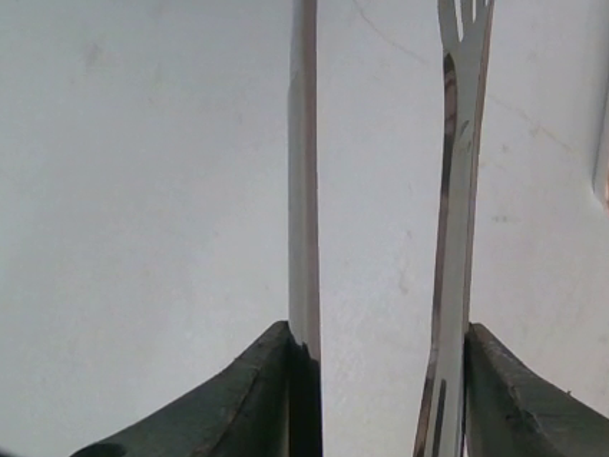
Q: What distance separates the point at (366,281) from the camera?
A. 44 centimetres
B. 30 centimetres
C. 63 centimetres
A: B.
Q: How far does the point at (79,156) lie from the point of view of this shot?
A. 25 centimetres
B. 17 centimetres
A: A.
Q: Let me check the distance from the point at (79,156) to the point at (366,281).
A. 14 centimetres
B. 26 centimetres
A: A.
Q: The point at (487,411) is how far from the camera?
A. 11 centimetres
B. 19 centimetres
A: A.
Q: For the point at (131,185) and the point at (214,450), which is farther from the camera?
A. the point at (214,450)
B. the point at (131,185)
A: B.
